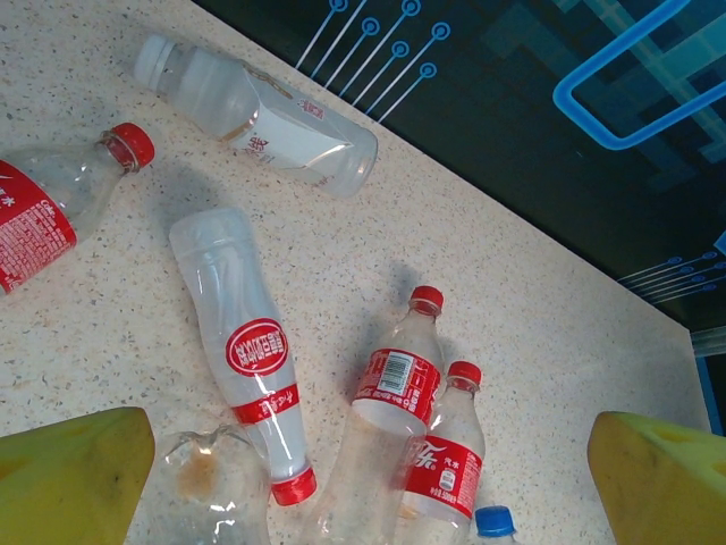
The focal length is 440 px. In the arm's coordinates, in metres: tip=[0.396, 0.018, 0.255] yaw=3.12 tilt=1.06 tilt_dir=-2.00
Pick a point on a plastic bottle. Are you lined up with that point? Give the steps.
Plastic bottle: pixel (57, 187)
Where the gripper would land if lowered straight down: (144, 466)
Offset right in the picture ≈ -0.087 m
Offset up in the picture ≈ 0.137 m
Picture right, in the arm's axes = (cos(yaw), sin(yaw)) = (cos(3.12), sin(3.12)) = (-1.000, 0.022)
Picture up, in the arm's axes = (-sin(yaw), cos(yaw)) = (-0.022, -1.000)
Move = offset right × picture right + offset up × picture up = -0.087 × (-1.000, 0.022) + 0.137 × (-0.022, -1.000) = (0.084, -0.139) m
Goal = tip + move = (0.396, 0.018) + (0.084, -0.139) = (0.480, -0.121) m
Length of the move = √(0.084² + (-0.139)²) = 0.162 m
Lined up (within 0.02 m)? 0.162 ≥ 0.02, so no
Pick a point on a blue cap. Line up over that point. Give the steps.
Blue cap: pixel (495, 522)
Where the gripper would land if lowered straight down: (144, 466)
Offset right in the picture ≈ 0.270 m
Offset up in the picture ≈ -0.034 m
Picture right, in the arm's axes = (cos(yaw), sin(yaw)) = (cos(3.12), sin(3.12)) = (-1.000, 0.022)
Picture up, in the arm's axes = (-sin(yaw), cos(yaw)) = (-0.022, -1.000)
Move = offset right × picture right + offset up × picture up = 0.270 × (-1.000, 0.022) + (-0.034) × (-0.022, -1.000) = (-0.269, 0.040) m
Goal = tip + move = (0.396, 0.018) + (-0.269, 0.040) = (0.127, 0.058) m
Length of the move = √((-0.269)² + 0.040²) = 0.272 m
Lined up before the move (within 0.02 m)? 0.272 ≥ 0.02, so no
